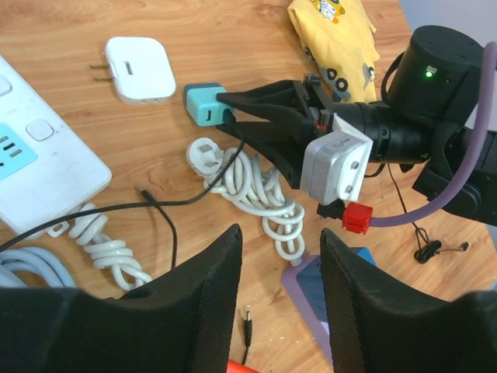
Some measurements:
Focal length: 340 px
The small white adapter at (137, 57) measures 5.8 cm across.
The small white adapter at (137, 57) sits 32.6 cm from the camera.
